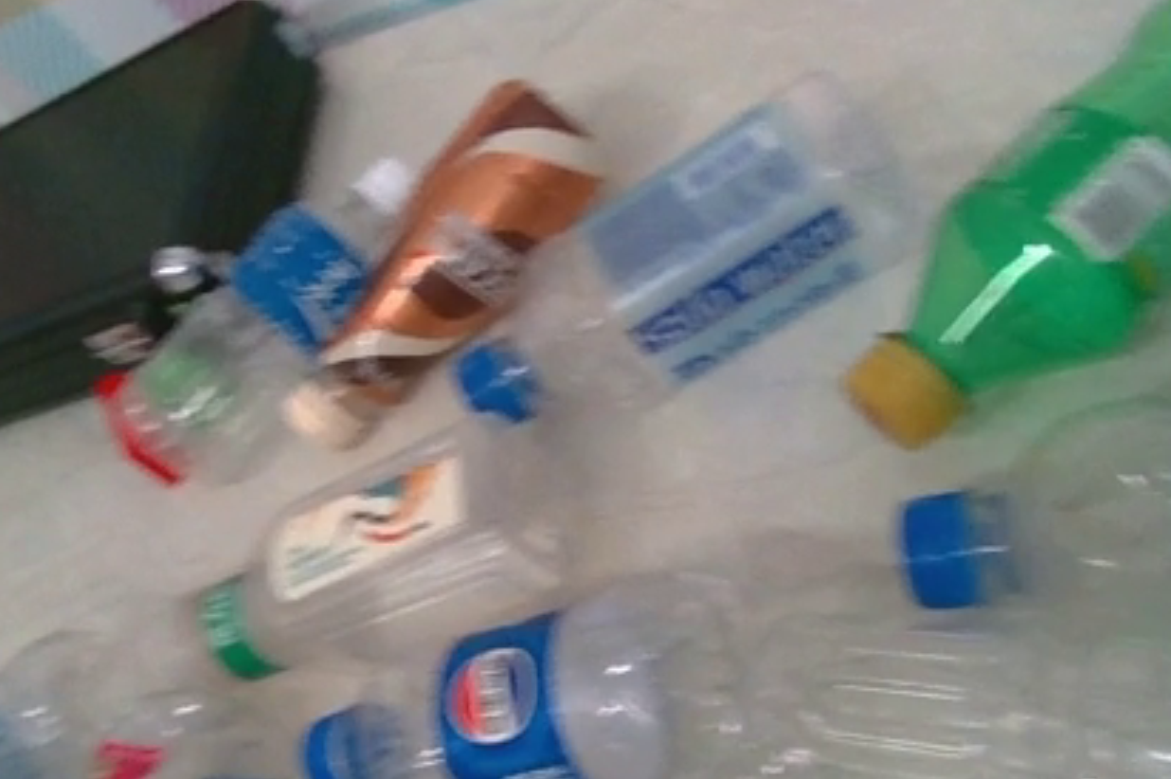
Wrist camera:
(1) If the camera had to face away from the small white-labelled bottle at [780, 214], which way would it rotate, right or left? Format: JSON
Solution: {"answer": "left"}
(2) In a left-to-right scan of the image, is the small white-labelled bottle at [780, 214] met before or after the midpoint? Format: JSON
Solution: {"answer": "after"}
